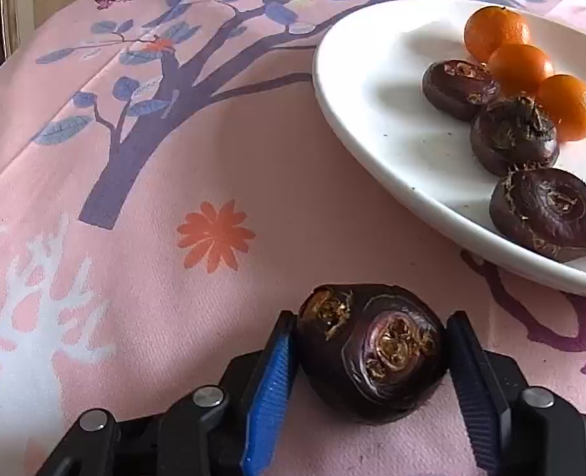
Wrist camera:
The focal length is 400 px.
Does the spot at column 433, row 265 appear deeper in the image than the spot at column 303, row 360?
yes
From where this photo was taken, how far away is the spot at column 233, row 354, in centimeters? Answer in a sentence.
The z-distance from the camera to the spot at column 233, row 354 is 12.7cm.
Estimate the camera's range to the spot at column 396, row 107. Measure in centimeters. Answer in a sentence.
Looking through the camera, the spot at column 396, row 107 is about 19.0cm away.
please estimate depth for the spot at column 98, row 163
Measure in centimeters. Tell me briefly.
The depth of the spot at column 98, row 163 is 19.0cm.
Please report the distance between the lens and the spot at column 36, row 151. Measure in centimeters. Answer in a sentence.
The z-distance from the camera to the spot at column 36, row 151 is 20.1cm.
Checking: how far is the spot at column 396, row 107 from the spot at column 36, row 151, in centimeters? Answer in a sentence.
A string stretched from the spot at column 396, row 107 to the spot at column 36, row 151 would measure 21.1cm.
